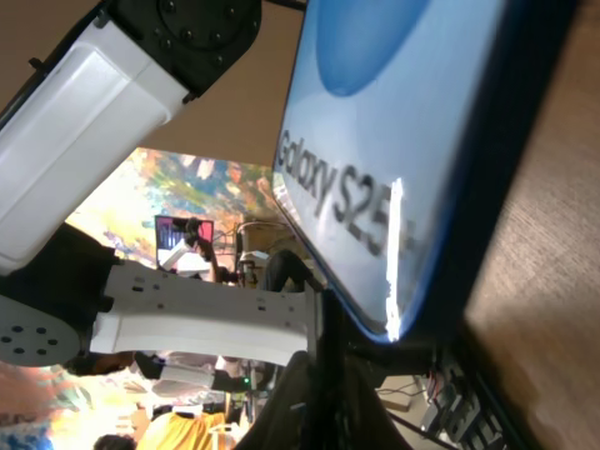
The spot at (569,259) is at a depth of 31 centimetres.
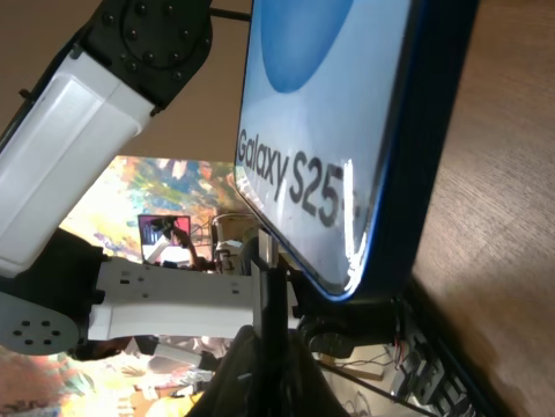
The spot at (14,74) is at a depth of 71 centimetres.
